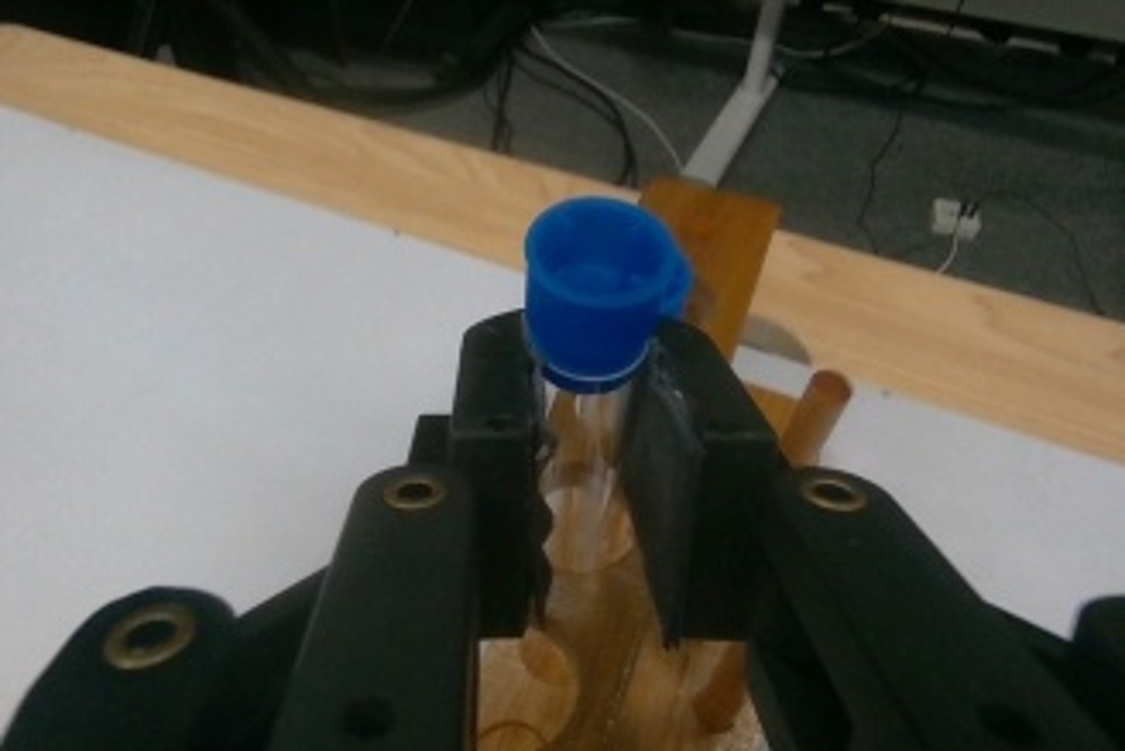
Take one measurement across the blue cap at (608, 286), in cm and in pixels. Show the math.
Physical span: about 2.1 cm
Edge pixels: (608, 200), (608, 389)
Span in pixels = 389 - 200 = 189 px
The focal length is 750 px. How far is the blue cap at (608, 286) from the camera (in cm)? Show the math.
Depth = focal length * physical span / span in pixels = 750 * 2.1 / 189 = 8.3 cm
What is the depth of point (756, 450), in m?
0.074
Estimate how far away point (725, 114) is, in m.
1.494
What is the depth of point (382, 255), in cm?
31.1
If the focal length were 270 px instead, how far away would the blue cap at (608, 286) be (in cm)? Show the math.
Depth = focal length * physical span / span in pixels = 270 * 2.1 / 189 = 3.0 cm
